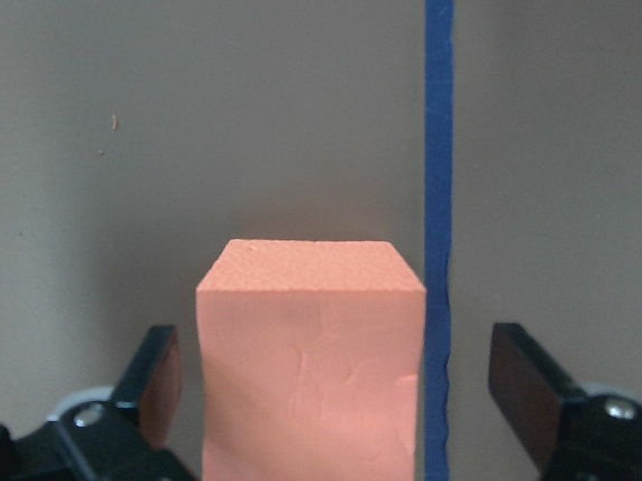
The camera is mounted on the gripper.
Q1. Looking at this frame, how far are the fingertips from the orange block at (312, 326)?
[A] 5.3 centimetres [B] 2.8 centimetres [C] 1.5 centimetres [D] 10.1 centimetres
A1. B

